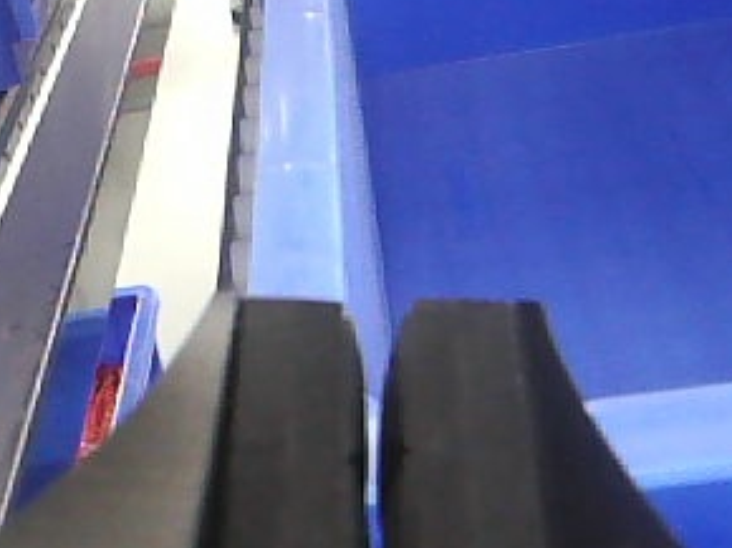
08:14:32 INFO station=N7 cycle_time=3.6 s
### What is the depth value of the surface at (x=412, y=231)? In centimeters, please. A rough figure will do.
Roughly 48 cm.

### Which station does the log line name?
N7

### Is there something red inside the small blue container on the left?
Yes, there is something red in it.

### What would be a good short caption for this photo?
Closed dark gripper jaws above blue surfaces

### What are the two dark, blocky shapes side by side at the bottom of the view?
They are the fingers of the gripper that the camera is mounted on.

